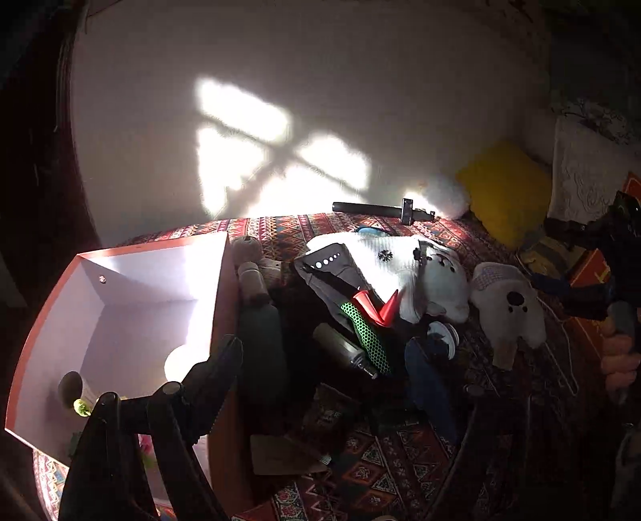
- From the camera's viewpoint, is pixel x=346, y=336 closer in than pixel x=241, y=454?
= Nope.
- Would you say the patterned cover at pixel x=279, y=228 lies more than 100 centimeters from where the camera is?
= Nope.
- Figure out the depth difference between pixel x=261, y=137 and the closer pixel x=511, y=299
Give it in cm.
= 25.7
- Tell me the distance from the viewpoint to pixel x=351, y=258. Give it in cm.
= 35.2
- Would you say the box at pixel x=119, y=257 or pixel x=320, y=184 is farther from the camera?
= pixel x=320, y=184
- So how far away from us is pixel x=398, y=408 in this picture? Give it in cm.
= 25.1
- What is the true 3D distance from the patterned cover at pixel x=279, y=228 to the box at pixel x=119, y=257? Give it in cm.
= 35.9
